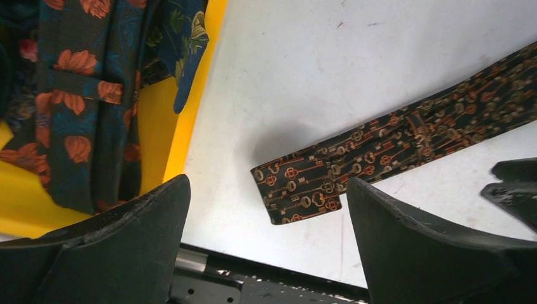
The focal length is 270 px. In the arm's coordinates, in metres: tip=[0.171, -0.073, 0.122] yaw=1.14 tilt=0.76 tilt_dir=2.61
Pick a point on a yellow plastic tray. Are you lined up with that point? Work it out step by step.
Yellow plastic tray: at (32, 215)
Going straight down, the gripper lands at: (255, 155)
Gap right in the picture ≈ -0.169 m
Gap up in the picture ≈ -0.036 m
Picture right, in the arm's axes = (cos(yaw), sin(yaw)) = (cos(1.14), sin(1.14)) = (0.418, 0.909)
Picture up, in the arm's axes = (-sin(yaw), cos(yaw)) = (-0.909, 0.418)
Move = gap right × picture right + gap up × picture up = -0.169 × (0.418, 0.909) + (-0.036) × (-0.909, 0.418) = (-0.038, -0.169) m
New position = tip + move = (0.171, -0.073) + (-0.038, -0.169) = (0.133, -0.242) m
Length of the move = √((-0.038)² + (-0.169)²) = 0.173 m
Lined up (within 0.02 m)? 0.173 ≥ 0.02, so no
